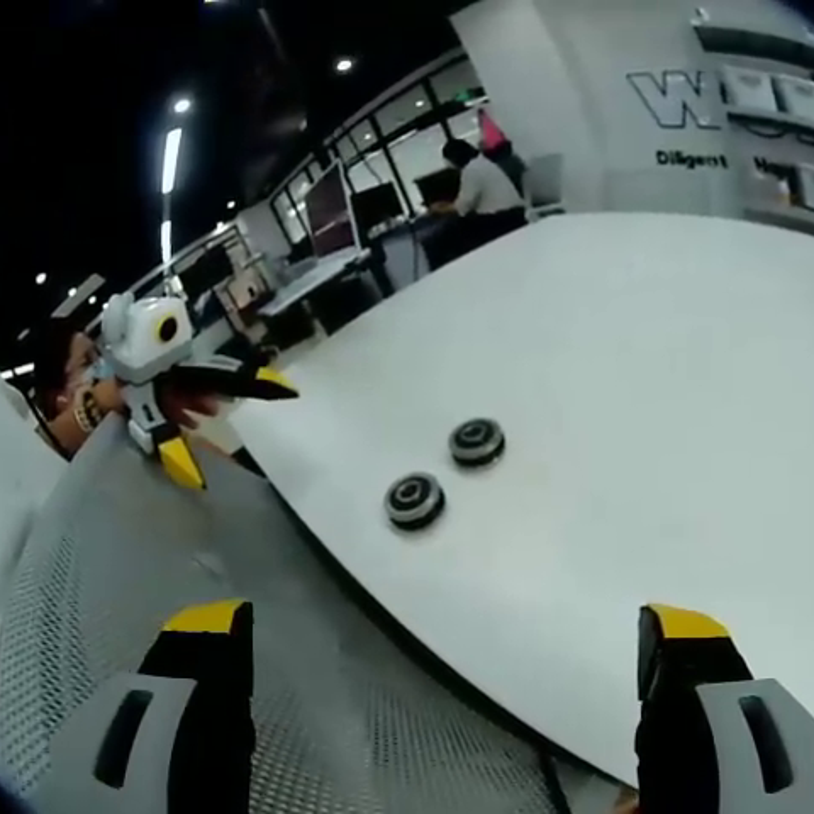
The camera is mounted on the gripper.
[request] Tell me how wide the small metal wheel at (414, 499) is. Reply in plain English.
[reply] I'd say 1.6 in.
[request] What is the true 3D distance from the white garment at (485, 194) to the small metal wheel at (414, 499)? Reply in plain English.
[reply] It comes to 85.0 in.
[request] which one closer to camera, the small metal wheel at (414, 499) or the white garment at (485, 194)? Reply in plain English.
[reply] Closer: the small metal wheel
